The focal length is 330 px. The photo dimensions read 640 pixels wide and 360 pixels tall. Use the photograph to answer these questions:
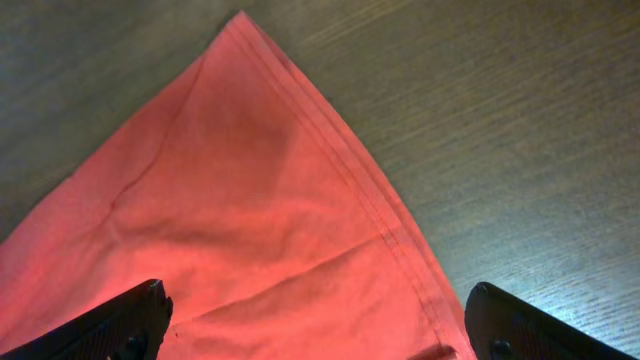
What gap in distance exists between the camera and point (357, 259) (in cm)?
20.3

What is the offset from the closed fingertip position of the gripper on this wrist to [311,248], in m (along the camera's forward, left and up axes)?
(0.112, 0.003, -0.009)

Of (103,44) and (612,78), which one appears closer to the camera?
(612,78)

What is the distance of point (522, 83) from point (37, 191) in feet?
1.080

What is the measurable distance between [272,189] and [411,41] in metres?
0.125

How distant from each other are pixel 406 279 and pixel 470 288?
39 mm

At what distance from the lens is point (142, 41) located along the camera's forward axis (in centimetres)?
21.5

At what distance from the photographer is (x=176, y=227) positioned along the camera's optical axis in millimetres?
217

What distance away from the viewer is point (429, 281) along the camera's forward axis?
0.654 ft

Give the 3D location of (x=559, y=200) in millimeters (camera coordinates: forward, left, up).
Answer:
(190, -143, -13)

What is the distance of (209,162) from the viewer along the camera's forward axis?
0.697 feet

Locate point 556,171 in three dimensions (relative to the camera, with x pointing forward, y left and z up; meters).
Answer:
(0.190, -0.141, 0.005)

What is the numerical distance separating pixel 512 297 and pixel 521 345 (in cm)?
1.2

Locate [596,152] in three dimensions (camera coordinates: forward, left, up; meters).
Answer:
(0.187, -0.163, 0.016)

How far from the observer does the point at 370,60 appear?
200 millimetres

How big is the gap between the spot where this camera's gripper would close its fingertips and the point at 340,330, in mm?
128

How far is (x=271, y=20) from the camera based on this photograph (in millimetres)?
205

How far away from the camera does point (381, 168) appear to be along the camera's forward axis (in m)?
0.201

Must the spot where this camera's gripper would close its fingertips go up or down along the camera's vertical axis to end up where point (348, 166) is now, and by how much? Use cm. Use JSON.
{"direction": "up", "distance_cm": 4.3}

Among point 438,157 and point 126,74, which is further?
point 126,74

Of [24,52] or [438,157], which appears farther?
[24,52]

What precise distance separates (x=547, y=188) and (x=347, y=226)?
0.396 ft

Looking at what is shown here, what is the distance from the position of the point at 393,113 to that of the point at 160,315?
16.2 cm

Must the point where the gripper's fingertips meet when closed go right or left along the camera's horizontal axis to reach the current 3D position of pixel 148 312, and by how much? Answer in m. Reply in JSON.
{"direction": "left", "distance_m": 0.044}

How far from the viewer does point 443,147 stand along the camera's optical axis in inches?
7.74
